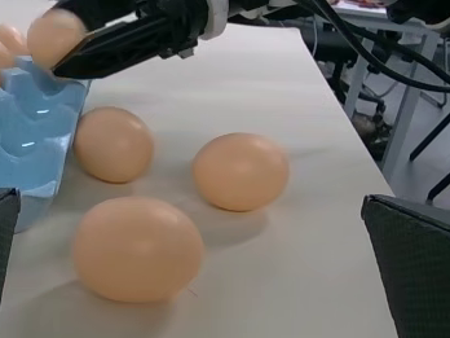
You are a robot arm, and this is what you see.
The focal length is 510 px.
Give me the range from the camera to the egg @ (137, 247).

roughly 0.18 m

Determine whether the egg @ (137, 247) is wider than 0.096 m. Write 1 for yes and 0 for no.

0

